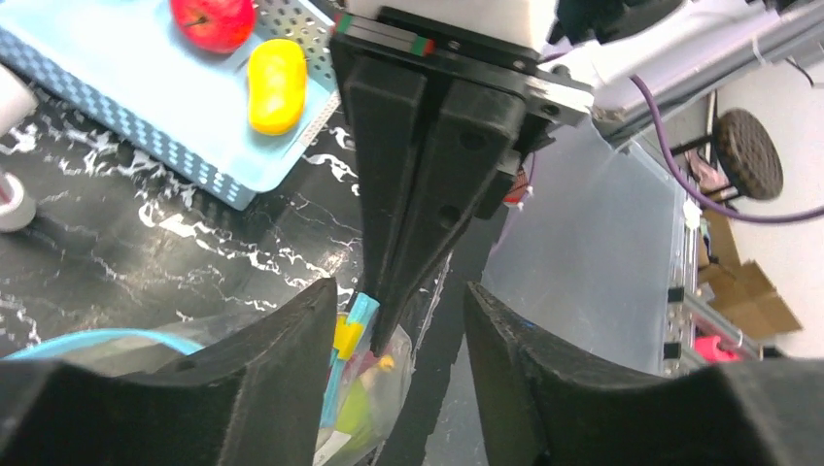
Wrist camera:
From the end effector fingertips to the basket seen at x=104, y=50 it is 17 in.
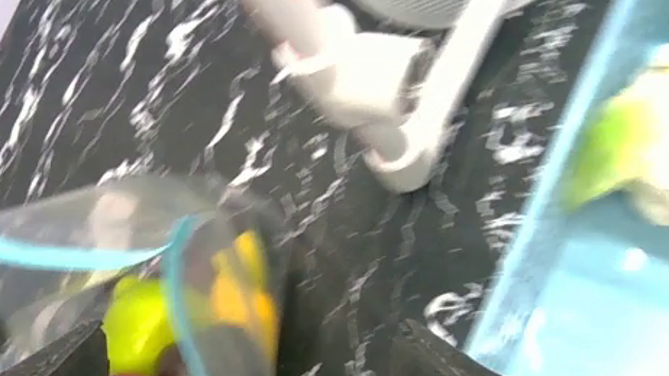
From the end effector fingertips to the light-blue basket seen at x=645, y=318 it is 11 in.
